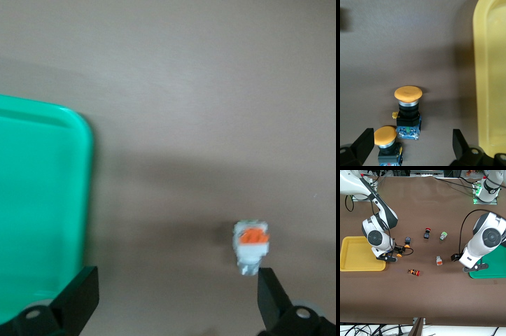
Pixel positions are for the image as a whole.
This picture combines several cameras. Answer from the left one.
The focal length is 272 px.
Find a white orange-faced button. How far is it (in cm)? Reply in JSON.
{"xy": [251, 246], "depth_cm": 35.2}
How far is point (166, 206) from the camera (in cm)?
35.1
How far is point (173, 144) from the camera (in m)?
0.34
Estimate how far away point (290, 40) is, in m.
0.32
